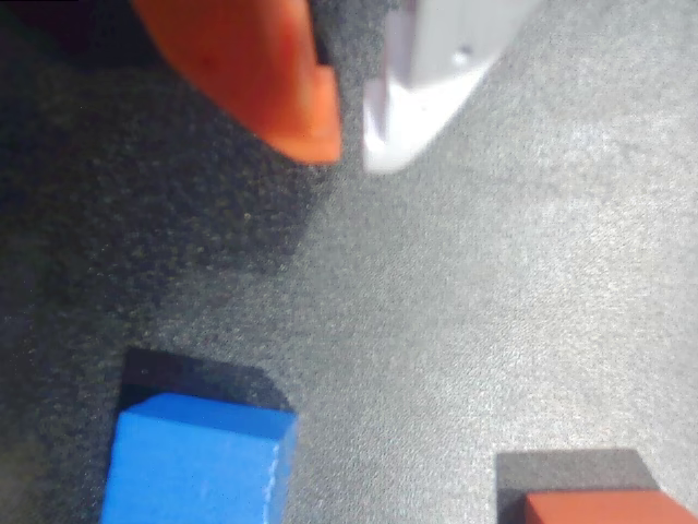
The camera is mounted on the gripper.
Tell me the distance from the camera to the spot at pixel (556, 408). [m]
Estimated at 0.142m.

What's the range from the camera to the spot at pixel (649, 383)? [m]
The spot at pixel (649, 383) sits about 0.141m away.

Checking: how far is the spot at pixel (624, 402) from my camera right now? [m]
It's roughly 0.141m from the lens.

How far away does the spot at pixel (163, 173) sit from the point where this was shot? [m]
That's 0.140m.

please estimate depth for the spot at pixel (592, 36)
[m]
Estimated at 0.136m.

